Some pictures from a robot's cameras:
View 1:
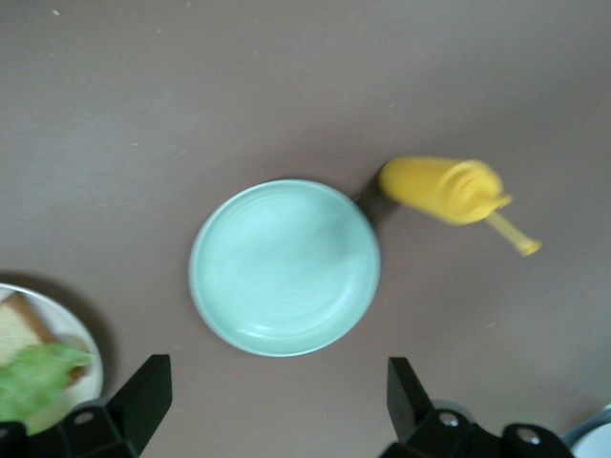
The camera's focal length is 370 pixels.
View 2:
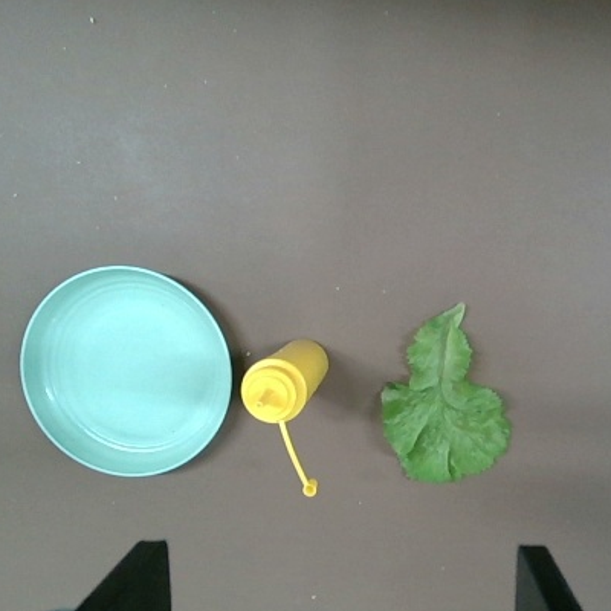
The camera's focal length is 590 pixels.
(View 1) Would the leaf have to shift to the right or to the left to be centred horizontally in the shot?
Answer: Right
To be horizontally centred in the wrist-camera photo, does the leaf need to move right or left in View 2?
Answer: Left
